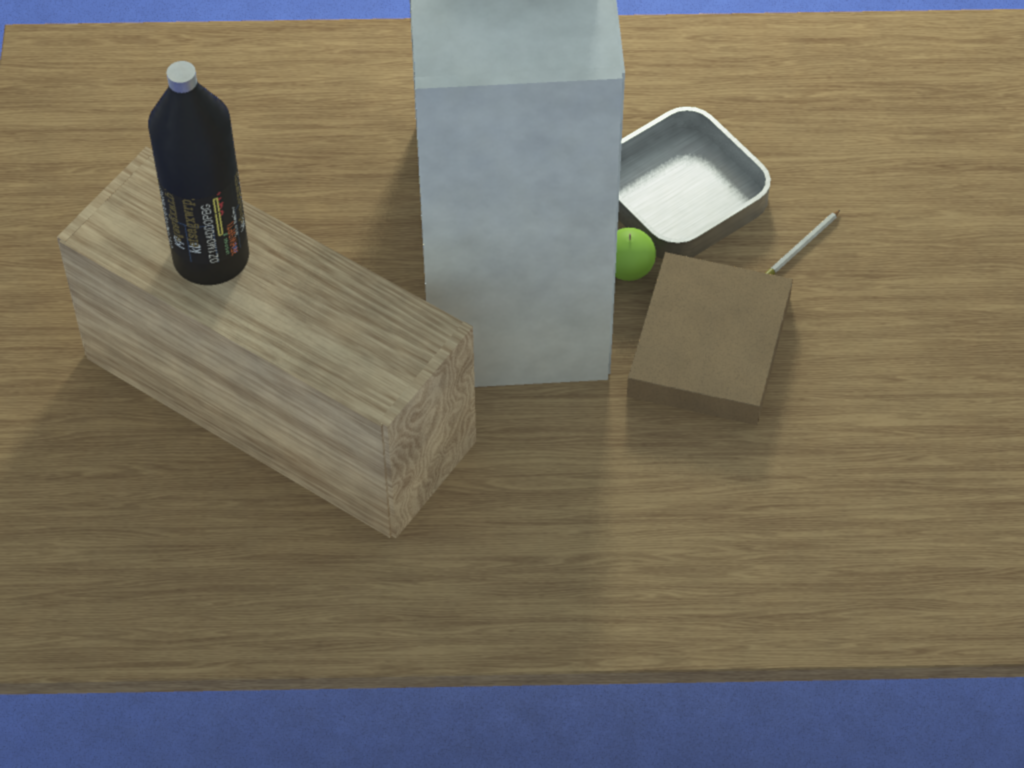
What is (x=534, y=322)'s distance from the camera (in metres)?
2.998

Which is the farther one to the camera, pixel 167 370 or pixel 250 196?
pixel 250 196

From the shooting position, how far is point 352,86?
11.074ft

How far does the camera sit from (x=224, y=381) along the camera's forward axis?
2.939 metres

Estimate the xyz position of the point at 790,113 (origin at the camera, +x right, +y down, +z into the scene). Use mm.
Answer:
(364, -354, 3346)

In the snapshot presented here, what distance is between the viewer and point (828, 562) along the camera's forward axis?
9.698 ft

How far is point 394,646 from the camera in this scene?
289.5 centimetres

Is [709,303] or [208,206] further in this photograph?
[709,303]

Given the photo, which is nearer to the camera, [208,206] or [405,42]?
[208,206]

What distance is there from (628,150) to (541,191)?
0.511 meters

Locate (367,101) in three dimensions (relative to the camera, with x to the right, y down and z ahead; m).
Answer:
(-0.190, -0.371, 3.360)

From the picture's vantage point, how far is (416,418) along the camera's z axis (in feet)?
9.345

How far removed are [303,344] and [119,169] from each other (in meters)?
0.572

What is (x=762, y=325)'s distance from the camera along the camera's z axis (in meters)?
3.099

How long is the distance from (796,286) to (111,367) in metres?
0.849

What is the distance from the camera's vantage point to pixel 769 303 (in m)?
3.118

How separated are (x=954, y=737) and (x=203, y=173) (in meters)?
1.429

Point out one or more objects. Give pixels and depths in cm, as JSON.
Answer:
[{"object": "bottle", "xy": [198, 180], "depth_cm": 274.5}, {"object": "pencil", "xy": [803, 243], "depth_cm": 321.2}]
